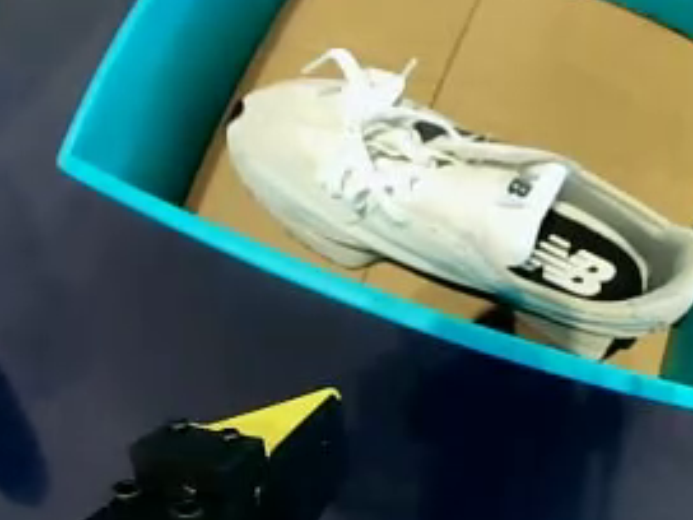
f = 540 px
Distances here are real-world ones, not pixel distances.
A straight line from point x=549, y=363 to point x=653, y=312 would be 7.1 cm long.
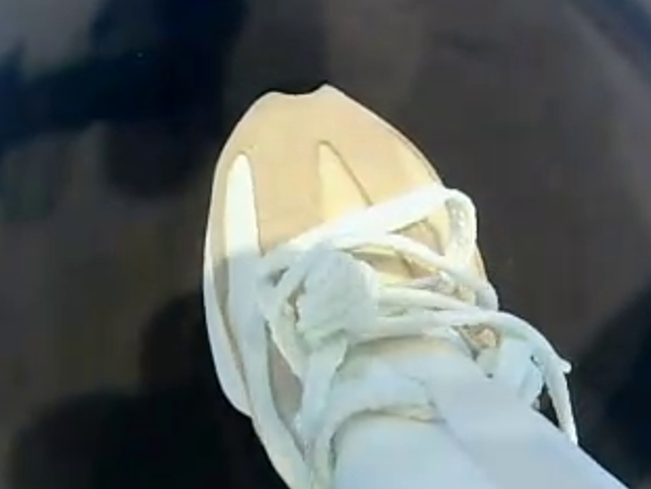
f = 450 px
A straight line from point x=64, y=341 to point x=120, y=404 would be 4.1 cm long.
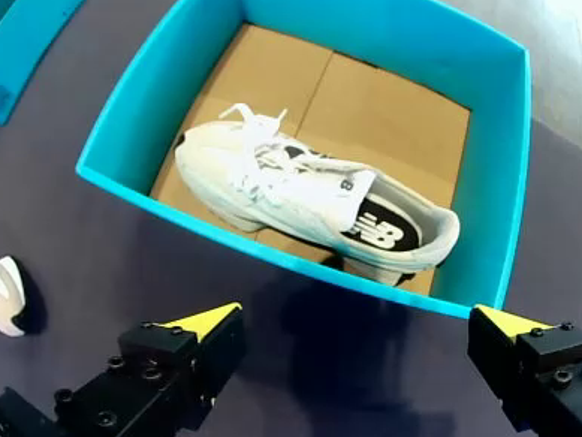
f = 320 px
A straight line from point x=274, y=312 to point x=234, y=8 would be 38.0 cm long.
